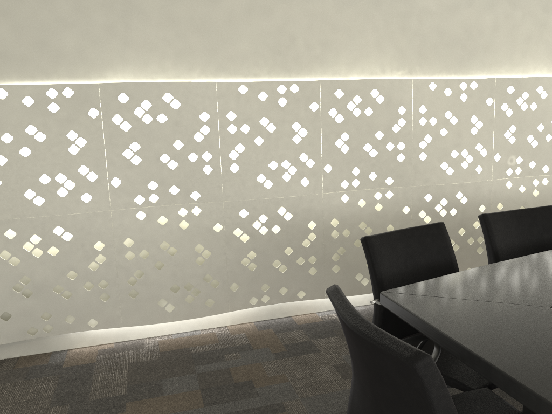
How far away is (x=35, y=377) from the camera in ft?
7.64

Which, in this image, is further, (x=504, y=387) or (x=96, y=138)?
(x=96, y=138)

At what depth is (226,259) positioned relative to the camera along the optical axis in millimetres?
2728

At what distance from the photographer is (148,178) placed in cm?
255

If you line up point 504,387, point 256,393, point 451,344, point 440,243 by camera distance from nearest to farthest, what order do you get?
point 504,387 → point 451,344 → point 440,243 → point 256,393

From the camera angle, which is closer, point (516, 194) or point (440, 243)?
point (440, 243)

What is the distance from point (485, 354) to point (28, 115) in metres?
2.27

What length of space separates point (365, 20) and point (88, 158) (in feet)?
5.73

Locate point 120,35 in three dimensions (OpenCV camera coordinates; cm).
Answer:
(-80, -88, 246)

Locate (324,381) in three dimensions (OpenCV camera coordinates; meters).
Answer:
(0.22, 0.80, 2.18)

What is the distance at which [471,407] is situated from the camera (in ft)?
4.21

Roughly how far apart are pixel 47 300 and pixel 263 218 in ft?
4.07

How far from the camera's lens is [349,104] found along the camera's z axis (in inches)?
113

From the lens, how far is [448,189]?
3.04 metres

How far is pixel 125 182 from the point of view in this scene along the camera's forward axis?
2.52 m

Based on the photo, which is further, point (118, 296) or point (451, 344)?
point (118, 296)

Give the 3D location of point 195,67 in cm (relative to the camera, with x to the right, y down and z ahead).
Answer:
(-43, -75, 259)

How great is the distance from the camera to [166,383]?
2226mm

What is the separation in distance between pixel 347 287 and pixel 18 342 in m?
1.87

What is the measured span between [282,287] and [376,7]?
5.76ft

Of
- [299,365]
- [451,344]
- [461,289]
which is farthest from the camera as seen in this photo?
[299,365]

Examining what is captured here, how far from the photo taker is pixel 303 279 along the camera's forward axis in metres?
2.89

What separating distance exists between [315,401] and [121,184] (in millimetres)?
1449
